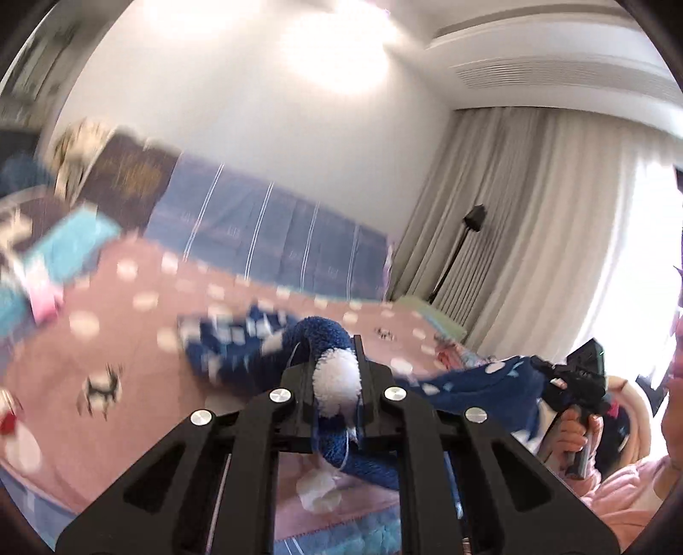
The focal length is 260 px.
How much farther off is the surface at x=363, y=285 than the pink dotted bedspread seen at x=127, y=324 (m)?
1.27
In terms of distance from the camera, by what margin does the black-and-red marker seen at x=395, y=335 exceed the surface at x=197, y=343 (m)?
Black-and-red marker not visible
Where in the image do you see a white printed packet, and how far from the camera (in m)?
Not in this picture
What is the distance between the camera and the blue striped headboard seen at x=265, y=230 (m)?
1.31
